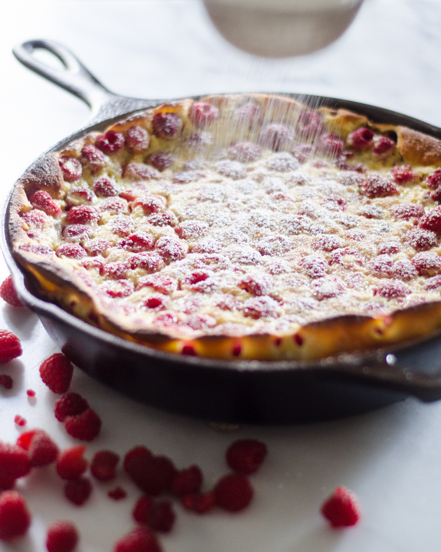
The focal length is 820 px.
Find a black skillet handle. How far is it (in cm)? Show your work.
Position in the image: (77, 80)
Edges: (17, 44), (135, 110)
Size in the image = sqrt((135 - 17)**2 + (110 - 44)**2) = 135 px
Physical size ~ 9.7 cm
Depth = focal length * physical size / size in the image = 820 * 9.7 / 135 = 58.9 cm
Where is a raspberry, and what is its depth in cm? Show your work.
Position in the image: (341, 508)
Edges: (336, 487), (346, 526)
Size in the image = sqrt((346 - 336)**2 + (526 - 487)**2) = 40 px
Physical size ~ 2.0 cm
Depth = focal length * physical size / size in the image = 820 * 2.0 / 40 = 41.0 cm
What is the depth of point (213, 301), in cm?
44.5
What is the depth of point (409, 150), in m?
0.550
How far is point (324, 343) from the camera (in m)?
0.407
